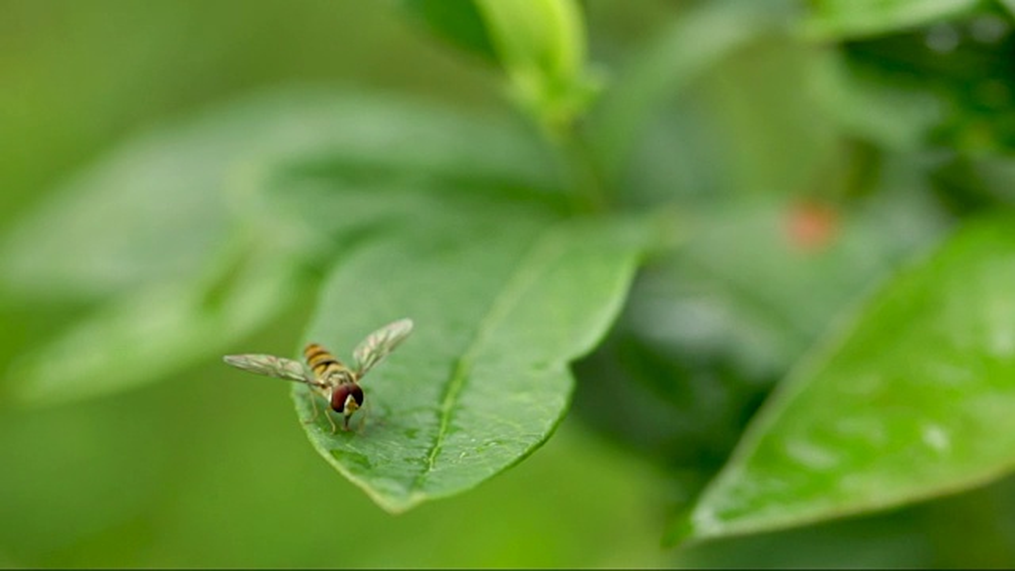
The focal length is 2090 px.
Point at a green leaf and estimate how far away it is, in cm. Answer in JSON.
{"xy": [465, 346], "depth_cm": 18.7}
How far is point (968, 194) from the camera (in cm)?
23.6
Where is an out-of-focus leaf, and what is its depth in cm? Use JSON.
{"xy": [736, 319], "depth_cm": 22.8}
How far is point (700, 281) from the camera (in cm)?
23.5
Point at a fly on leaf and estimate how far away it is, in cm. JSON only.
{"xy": [330, 368], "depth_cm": 18.0}
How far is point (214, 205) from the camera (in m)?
0.276
